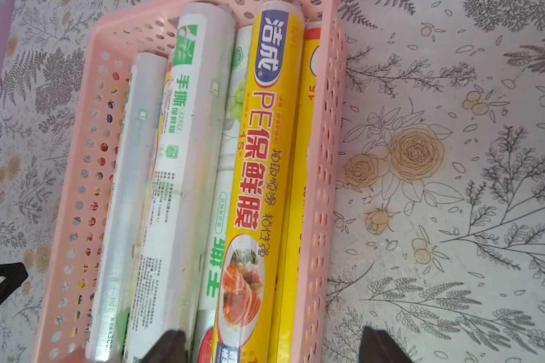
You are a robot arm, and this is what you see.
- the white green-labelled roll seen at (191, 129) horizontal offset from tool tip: Left: 0.06 m
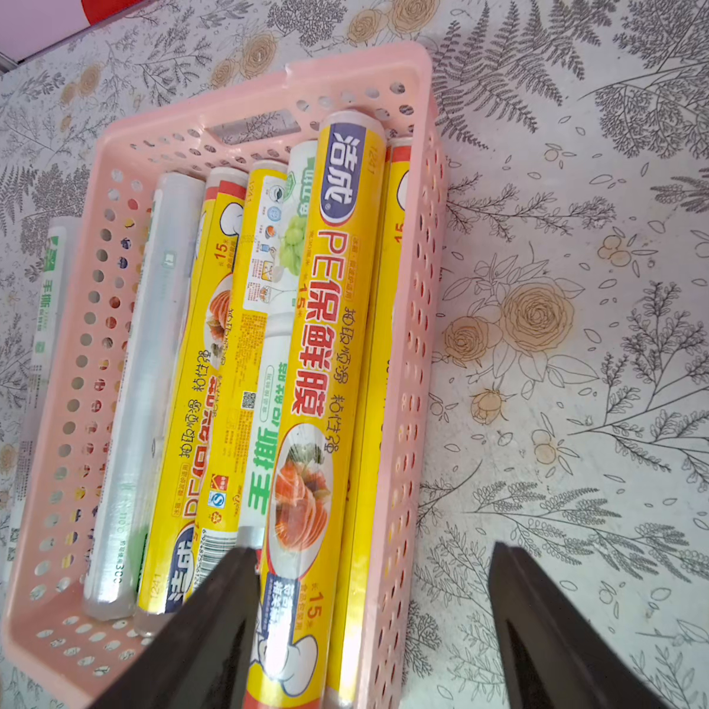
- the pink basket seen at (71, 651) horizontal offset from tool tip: Left: 0.19 m
